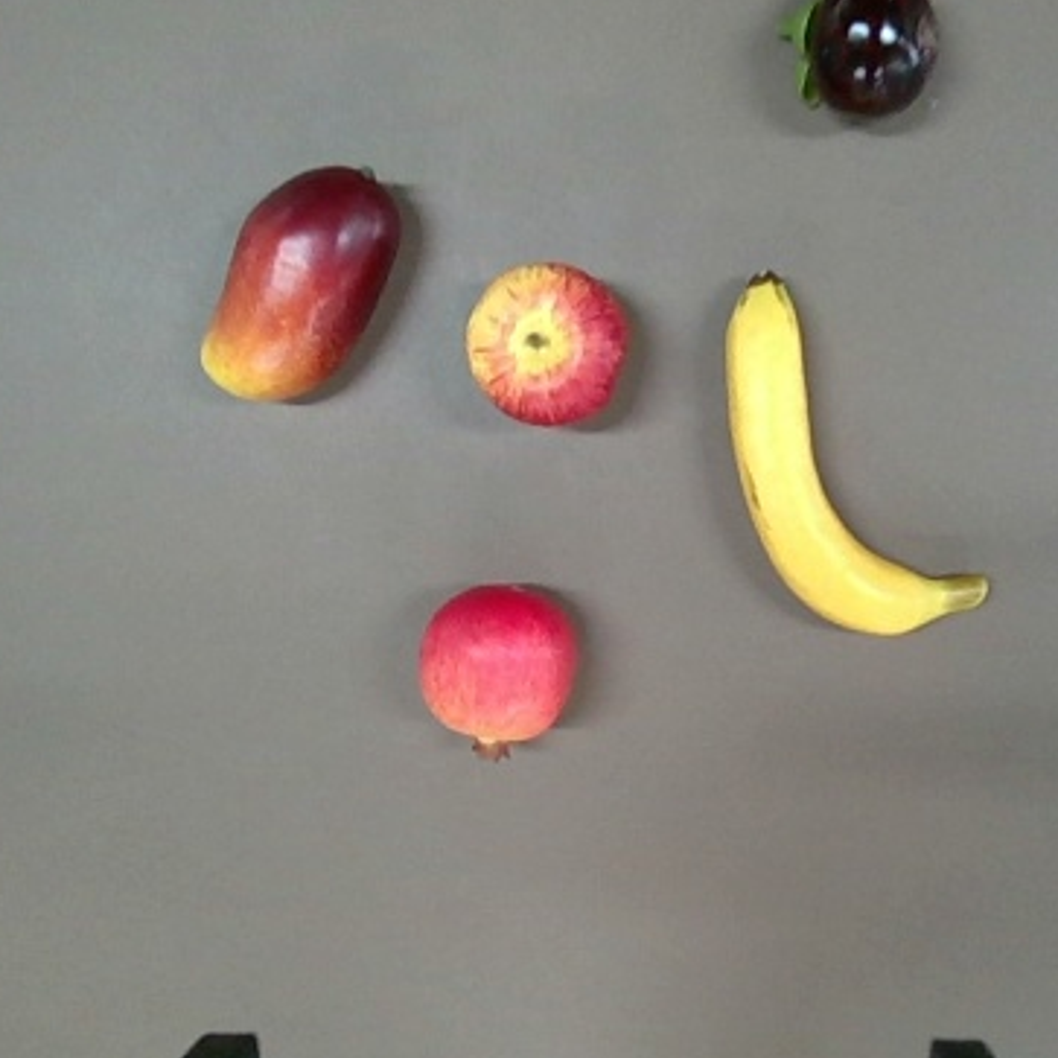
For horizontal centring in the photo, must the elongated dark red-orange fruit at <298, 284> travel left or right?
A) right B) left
A
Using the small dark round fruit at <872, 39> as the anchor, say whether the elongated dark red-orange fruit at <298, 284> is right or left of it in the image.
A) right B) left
B
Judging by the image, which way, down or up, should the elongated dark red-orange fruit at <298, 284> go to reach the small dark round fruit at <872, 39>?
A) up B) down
A
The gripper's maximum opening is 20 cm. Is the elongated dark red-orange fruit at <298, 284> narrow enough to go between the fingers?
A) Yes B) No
A
